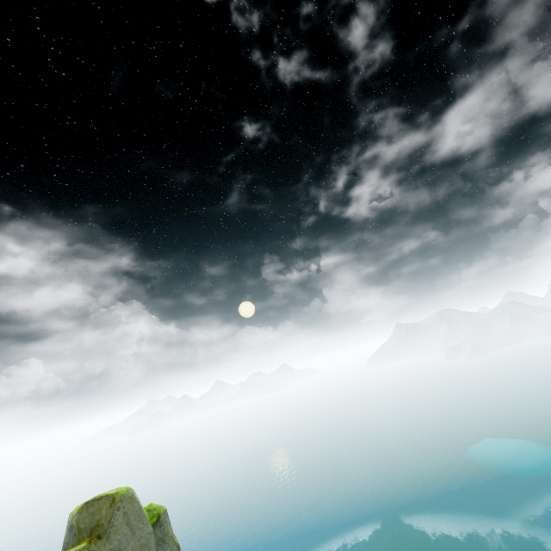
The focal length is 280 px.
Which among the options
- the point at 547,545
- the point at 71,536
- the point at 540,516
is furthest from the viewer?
the point at 540,516

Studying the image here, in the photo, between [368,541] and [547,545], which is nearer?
[547,545]

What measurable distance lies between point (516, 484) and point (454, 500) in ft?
51.3

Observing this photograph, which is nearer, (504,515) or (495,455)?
(504,515)

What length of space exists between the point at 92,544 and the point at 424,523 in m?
89.7

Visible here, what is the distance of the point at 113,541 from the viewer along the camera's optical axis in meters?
9.45

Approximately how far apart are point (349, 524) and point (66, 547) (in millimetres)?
85931

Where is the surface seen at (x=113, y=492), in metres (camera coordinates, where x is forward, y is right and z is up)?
(10.49, -6.18, -8.28)

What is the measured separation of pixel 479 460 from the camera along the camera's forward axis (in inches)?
3036

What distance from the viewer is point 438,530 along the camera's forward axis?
209 feet

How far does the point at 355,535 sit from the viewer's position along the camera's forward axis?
65.7 meters

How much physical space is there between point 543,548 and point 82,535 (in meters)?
81.0

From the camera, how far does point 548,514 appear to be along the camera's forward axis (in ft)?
189

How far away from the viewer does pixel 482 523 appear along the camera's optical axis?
60.6 metres

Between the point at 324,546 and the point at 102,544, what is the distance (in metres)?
81.0

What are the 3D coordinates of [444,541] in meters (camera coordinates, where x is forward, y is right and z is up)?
(59.94, 36.81, -57.97)

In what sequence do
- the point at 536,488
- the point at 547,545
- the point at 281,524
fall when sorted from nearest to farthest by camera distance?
the point at 547,545
the point at 536,488
the point at 281,524

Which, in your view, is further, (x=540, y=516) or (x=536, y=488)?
(x=536, y=488)

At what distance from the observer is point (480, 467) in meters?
75.6

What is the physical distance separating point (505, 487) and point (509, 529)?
36.6ft

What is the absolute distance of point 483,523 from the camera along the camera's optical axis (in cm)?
6069

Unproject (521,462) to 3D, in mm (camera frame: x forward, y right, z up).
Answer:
(68500, 61115, -46559)

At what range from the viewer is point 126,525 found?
10000mm
